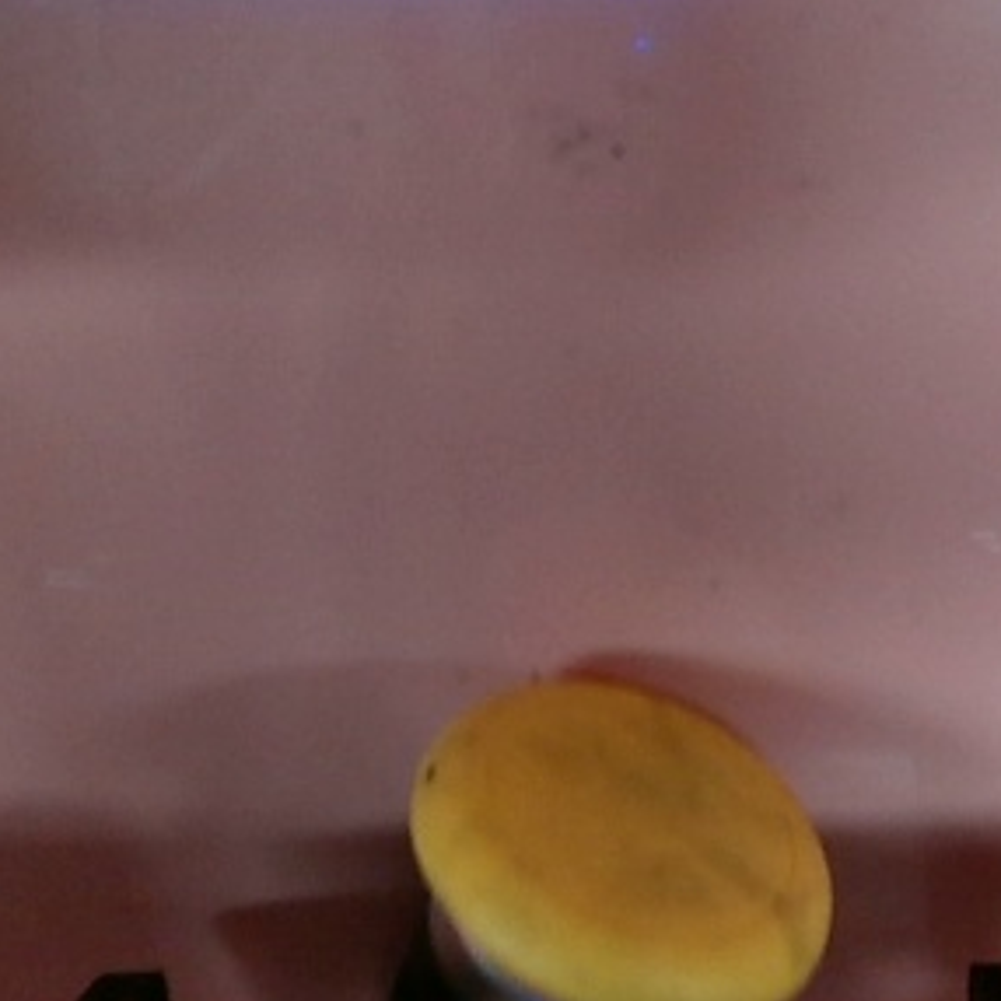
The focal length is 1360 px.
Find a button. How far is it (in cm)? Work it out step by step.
Pixel: (617, 876)
Endpoints: (429, 756), (824, 953)
Size in pixels = √((824 − 429)² + (953 − 756)²) = 441 px
Physical size ≈ 3.9 cm
Distance from the camera = focal length × physical size / size in pixels = 1360 × 3.9 / 441 = 12.0 cm
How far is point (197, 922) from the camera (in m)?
0.154
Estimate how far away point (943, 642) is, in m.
0.134
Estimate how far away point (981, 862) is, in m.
0.145
